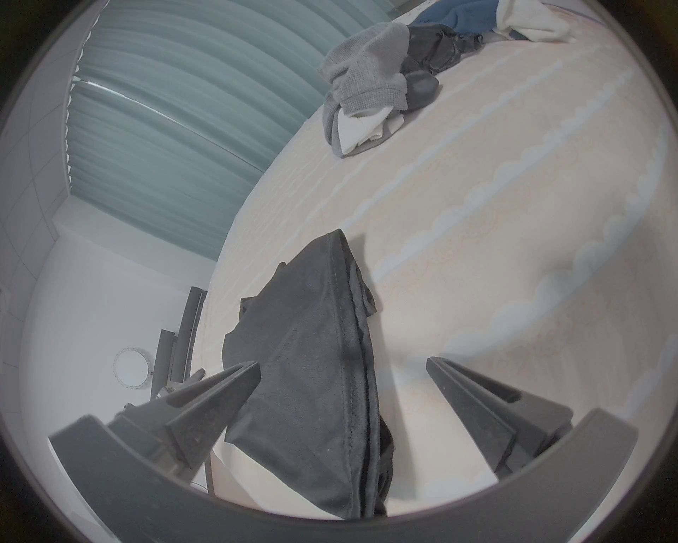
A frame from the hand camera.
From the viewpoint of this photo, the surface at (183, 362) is 155 centimeters away.
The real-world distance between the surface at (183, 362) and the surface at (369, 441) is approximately 246 centimeters.
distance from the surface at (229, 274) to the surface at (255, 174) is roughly 122 centimeters
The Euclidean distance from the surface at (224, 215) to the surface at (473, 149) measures 212 centimeters.
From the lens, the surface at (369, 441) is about 9 centimeters away.
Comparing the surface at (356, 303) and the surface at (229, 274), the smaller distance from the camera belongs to the surface at (356, 303).
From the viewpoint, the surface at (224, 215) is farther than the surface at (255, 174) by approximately 30 centimeters.
